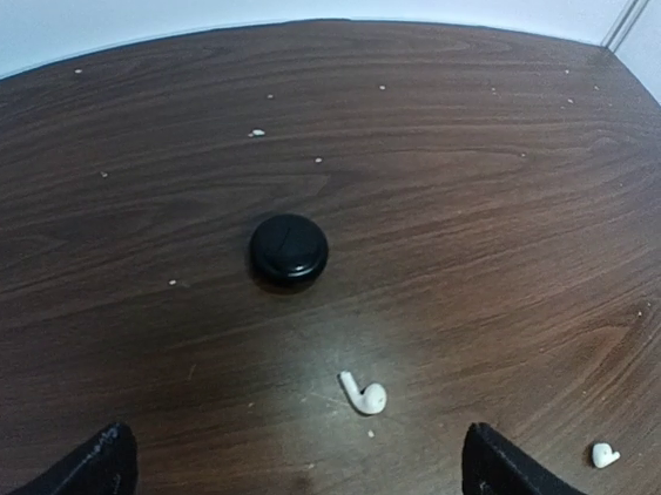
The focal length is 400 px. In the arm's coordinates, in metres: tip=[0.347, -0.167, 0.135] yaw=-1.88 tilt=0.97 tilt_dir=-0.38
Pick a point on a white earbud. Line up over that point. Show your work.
White earbud: at (370, 401)
Spot straight below the gripper: (276, 455)
Gap right in the picture ~ 0.053 m
Gap up in the picture ~ 0.031 m
Picture right, in the arm's axes = (cos(yaw), sin(yaw)) = (cos(-1.88), sin(-1.88)) = (-0.304, -0.953)
Picture up, in the arm's axes = (-sin(yaw), cos(yaw)) = (0.953, -0.304)
Move = gap right * picture right + gap up * picture up = 0.053 * (-0.304, -0.953) + 0.031 * (0.953, -0.304) = (0.013, -0.060) m
New position = tip + move = (0.347, -0.167) + (0.013, -0.060) = (0.360, -0.227) m
Distance to move = sqrt(0.013**2 + (-0.060)**2) = 0.061 m
Lined up to begin with (within 0.02 m)? 0.061 >= 0.02, so no
